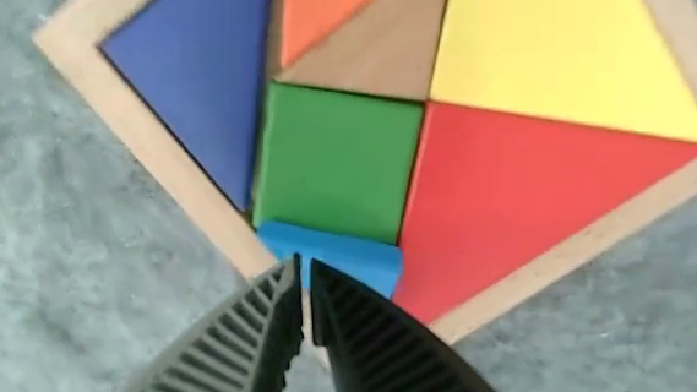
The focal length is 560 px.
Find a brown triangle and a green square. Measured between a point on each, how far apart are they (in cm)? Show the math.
Brown triangle: pixel (381, 49), depth ≈ 12.3 cm
Green square: pixel (336, 153), depth ≈ 13.2 cm
Gap in the image plane ≈ 2.4 cm
Depth gap = 13.2 − 12.3 = 0.9 cm
Distance = √(gap in the image plane² + depth gap²) = √(2.4² + 0.9²) = 2.6 cm
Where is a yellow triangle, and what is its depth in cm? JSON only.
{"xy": [556, 32], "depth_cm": 12.1}
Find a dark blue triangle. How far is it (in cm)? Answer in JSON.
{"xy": [202, 49], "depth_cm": 12.3}
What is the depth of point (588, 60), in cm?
12.4
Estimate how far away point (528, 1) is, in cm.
11.9
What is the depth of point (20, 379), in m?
0.163
